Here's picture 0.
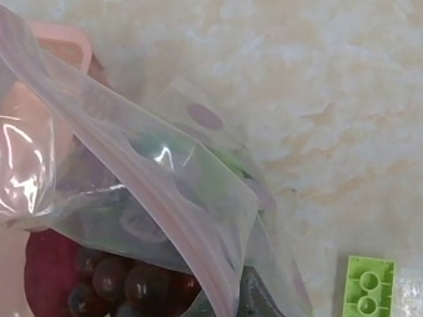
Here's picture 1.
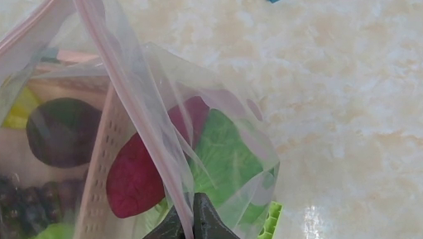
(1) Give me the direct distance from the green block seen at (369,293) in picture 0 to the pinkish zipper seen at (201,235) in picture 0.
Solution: ~11 inches
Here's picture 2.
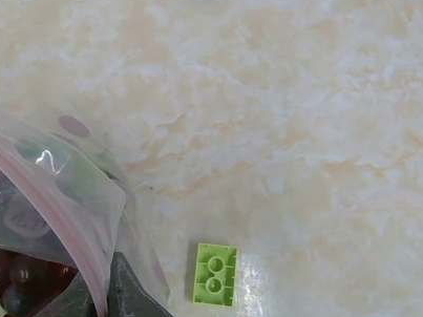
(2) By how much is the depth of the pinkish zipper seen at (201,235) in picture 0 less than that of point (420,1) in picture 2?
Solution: 14 inches
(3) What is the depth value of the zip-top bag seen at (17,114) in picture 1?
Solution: ~15 inches
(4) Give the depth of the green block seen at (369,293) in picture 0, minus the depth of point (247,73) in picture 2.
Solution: -3 inches
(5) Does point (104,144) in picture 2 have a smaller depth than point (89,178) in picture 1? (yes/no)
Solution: no
